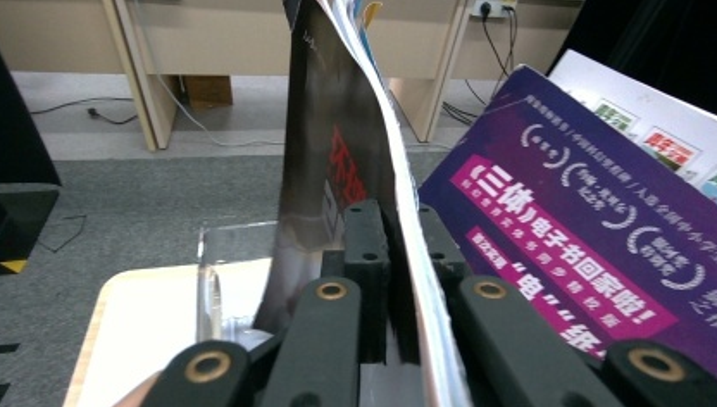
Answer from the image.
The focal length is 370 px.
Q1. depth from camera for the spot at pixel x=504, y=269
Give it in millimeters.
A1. 204 millimetres.

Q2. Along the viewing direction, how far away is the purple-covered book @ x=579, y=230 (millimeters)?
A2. 179 millimetres.

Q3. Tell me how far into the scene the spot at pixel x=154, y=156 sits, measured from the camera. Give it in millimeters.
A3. 1495 millimetres.

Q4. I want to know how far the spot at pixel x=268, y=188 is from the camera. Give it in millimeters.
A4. 1445 millimetres.

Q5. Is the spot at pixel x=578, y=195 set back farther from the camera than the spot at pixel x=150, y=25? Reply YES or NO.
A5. NO.

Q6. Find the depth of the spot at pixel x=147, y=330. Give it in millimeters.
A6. 328 millimetres.

